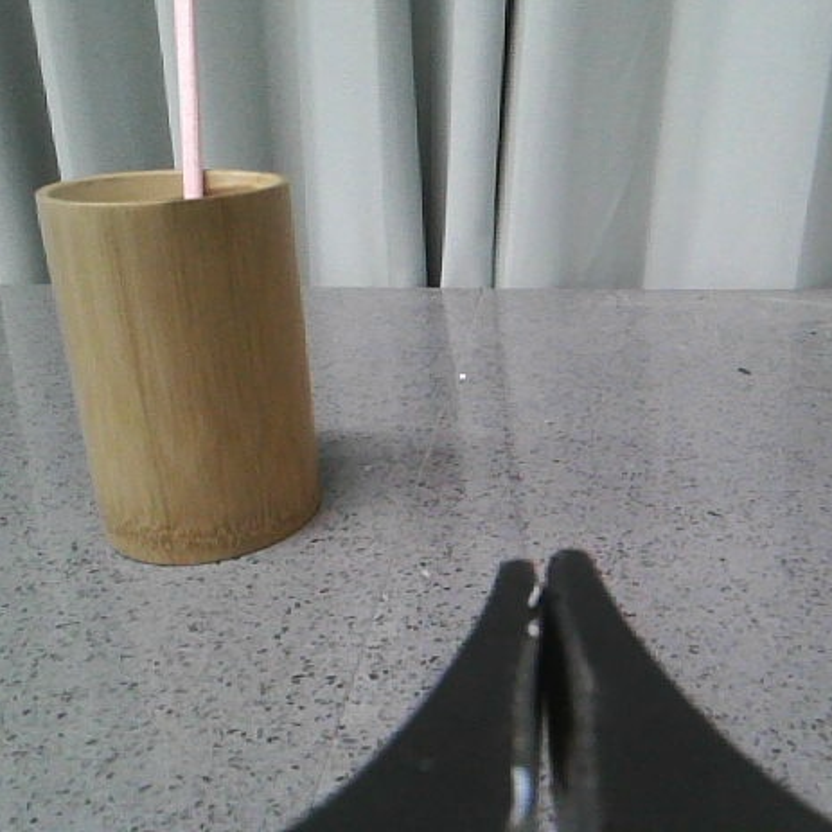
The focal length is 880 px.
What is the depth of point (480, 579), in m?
0.307
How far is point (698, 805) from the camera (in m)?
0.062
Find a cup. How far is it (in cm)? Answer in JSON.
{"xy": [175, 292], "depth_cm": 28.1}
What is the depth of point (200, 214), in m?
0.279
